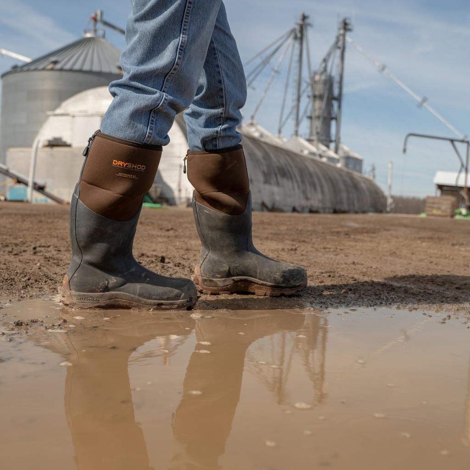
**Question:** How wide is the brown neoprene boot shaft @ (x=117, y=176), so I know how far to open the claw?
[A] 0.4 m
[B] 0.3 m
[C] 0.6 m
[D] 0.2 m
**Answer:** [D] 0.2 m

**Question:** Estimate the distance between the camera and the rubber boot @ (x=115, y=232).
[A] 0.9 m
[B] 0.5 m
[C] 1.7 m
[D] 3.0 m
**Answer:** [C] 1.7 m

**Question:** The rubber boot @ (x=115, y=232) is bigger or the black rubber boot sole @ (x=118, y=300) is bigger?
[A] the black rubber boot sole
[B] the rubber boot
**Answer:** [B] the rubber boot

